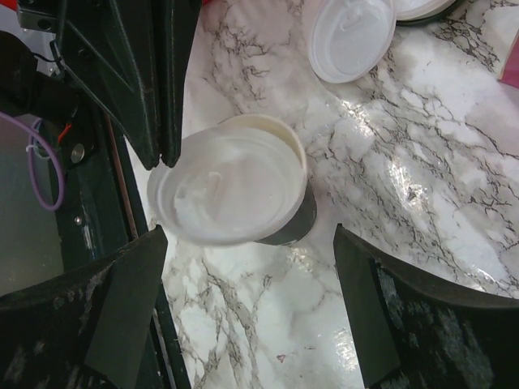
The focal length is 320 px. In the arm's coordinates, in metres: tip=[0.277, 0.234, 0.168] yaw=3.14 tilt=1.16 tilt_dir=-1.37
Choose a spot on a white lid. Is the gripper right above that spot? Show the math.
White lid: pixel (352, 32)
Going straight down, the gripper lands at: (249, 238)
Offset right in the image ≈ 0.042 m
Offset up in the image ≈ 0.200 m
Image right, in the arm's axes = (cos(yaw), sin(yaw)) = (cos(3.14), sin(3.14)) = (-1.000, 0.002)
Image up, in the arm's axes = (-sin(yaw), cos(yaw)) = (-0.002, -1.000)
Move = offset right × image right + offset up × image up = 0.042 × (-1.000, 0.002) + 0.200 × (-0.002, -1.000) = (-0.042, -0.200) m
Target = tip + move = (0.277, 0.234) + (-0.042, -0.200) = (0.235, 0.034) m
Length of the move = √((-0.042)² + (-0.200)²) = 0.204 m
Lined up (within 0.02 m)? 0.204 ≥ 0.02, so no
